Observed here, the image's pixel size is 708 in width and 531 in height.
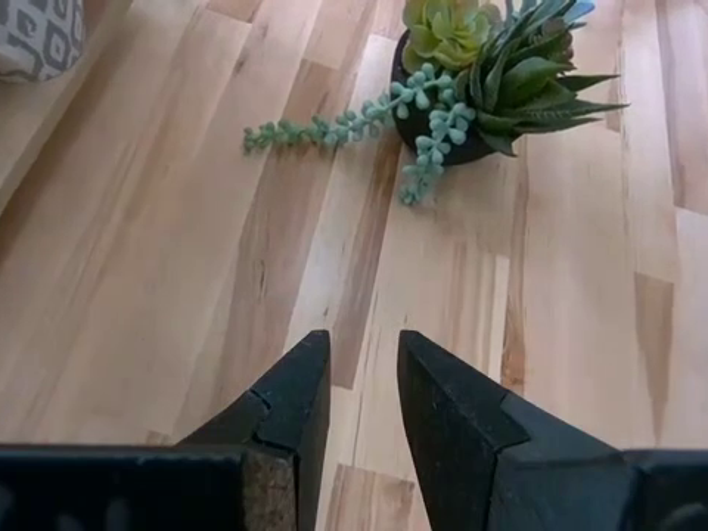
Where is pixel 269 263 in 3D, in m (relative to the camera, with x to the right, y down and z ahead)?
(-0.052, -0.001, 0.288)

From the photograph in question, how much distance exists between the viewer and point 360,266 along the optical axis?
11.91 inches

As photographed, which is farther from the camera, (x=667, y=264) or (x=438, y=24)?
(x=667, y=264)

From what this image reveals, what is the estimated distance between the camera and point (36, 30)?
220 mm

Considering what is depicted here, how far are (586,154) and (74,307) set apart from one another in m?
0.38

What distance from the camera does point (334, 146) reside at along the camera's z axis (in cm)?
33.3

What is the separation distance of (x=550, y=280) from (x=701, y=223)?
0.501ft

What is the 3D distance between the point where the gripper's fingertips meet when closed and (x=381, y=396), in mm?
172

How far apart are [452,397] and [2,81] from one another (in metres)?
0.29

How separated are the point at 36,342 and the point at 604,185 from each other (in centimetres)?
39.8

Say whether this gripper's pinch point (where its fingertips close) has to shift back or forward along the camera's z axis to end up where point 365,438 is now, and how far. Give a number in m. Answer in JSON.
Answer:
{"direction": "forward", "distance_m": 0.152}

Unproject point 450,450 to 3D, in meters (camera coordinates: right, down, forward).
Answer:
(0.015, 0.029, 0.075)

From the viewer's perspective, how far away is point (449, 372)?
0.274 ft

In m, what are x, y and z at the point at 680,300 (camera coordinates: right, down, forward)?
(0.231, 0.025, 0.350)

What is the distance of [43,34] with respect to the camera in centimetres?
22.6

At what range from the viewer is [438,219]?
1.082ft

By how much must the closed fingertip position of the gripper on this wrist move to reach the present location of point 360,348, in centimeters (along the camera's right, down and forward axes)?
(0.0, 2.9, 17.2)

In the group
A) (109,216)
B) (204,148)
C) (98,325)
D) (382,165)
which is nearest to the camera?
(98,325)

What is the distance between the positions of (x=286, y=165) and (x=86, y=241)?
132 mm

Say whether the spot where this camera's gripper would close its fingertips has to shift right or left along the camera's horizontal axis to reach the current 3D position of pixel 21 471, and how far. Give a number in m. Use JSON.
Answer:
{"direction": "left", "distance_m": 0.028}

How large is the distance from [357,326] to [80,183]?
18.9 centimetres

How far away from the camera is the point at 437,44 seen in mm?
296

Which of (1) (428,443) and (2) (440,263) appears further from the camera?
(2) (440,263)

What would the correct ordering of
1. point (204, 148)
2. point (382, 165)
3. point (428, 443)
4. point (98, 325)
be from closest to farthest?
point (428, 443) < point (98, 325) < point (204, 148) < point (382, 165)

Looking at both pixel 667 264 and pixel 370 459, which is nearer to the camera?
pixel 370 459

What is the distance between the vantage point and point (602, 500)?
4.3 cm

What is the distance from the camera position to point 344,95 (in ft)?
1.16
